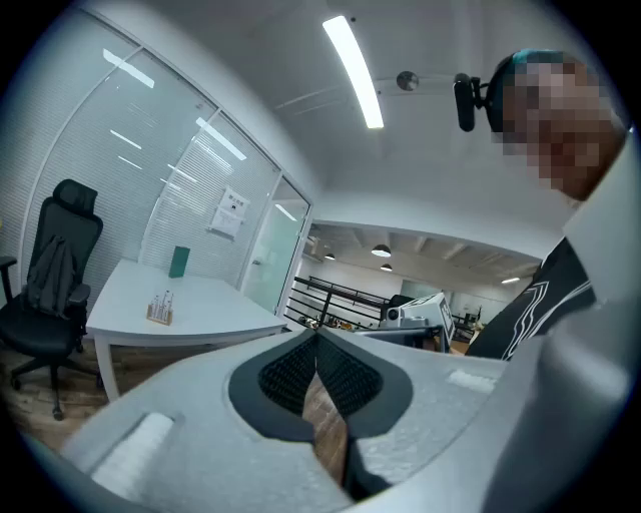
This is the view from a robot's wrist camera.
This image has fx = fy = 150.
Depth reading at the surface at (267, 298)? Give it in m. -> ~2.21 m
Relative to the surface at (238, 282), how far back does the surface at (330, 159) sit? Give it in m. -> ~1.16 m
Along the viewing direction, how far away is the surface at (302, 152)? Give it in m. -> ~2.19 m
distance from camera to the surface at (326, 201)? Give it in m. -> ~2.72 m
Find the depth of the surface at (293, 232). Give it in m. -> ~2.48 m
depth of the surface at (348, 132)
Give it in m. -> ~2.19 m
